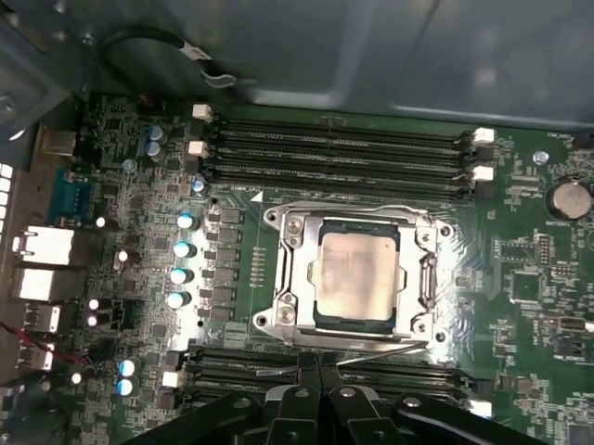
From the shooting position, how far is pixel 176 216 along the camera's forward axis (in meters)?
0.200

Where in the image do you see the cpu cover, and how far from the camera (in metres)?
[295,269], 0.191 metres

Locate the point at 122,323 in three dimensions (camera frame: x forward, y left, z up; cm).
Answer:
(18.6, 8.7, -4.9)

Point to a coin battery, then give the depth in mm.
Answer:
(568, 197), 195 mm

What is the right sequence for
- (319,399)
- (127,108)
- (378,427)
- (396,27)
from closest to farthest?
(378,427) → (319,399) → (396,27) → (127,108)

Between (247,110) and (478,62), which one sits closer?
(478,62)

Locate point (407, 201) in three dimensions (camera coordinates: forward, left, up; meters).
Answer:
(0.200, -0.062, 0.014)

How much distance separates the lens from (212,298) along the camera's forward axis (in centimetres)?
19.2

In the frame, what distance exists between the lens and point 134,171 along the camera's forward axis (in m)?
0.203

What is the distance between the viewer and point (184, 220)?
191mm

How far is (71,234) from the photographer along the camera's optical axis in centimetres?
17.0

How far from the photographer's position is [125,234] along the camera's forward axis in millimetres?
199

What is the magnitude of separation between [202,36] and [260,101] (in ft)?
0.179

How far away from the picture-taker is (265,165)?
0.659 ft

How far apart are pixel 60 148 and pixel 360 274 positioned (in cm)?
16.1

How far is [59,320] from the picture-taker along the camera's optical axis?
18.0cm

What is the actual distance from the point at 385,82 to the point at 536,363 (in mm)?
164

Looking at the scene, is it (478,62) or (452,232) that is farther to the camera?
(452,232)

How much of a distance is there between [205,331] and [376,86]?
0.152m
